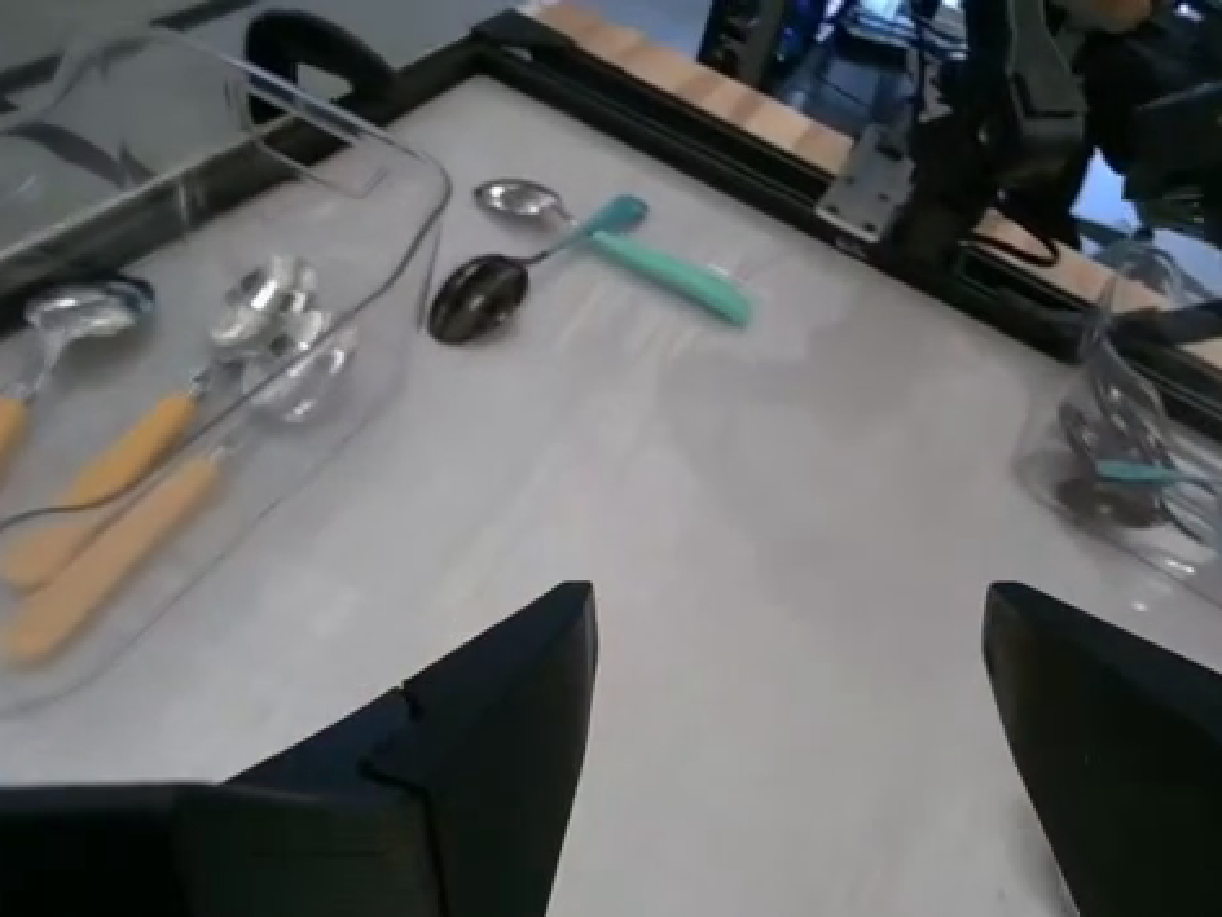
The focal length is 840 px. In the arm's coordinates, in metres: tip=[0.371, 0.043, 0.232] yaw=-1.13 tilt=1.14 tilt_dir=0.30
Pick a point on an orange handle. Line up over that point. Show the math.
Orange handle: at (42, 553)
Going straight down, the gripper lands: below the picture
Error right in the picture ≈ -0.210 m
Error up in the picture ≈ 0.136 m
Picture right, in the arm's axes = (cos(yaw), sin(yaw)) = (cos(-1.13), sin(-1.13)) = (0.427, -0.904)
Picture up, in the arm's axes = (-sin(yaw), cos(yaw)) = (0.904, 0.427)
Move = error right × picture right + error up × picture up = -0.210 × (0.427, -0.904) + 0.136 × (0.904, 0.427) = (0.033, 0.248) m
New position = tip + move = (0.371, 0.043) + (0.033, 0.248) = (0.404, 0.291) m
Length of the move = √(0.033² + 0.248²) = 0.250 m
Lined up before the move (within 0.02 m)? 0.250 ≥ 0.02, so no
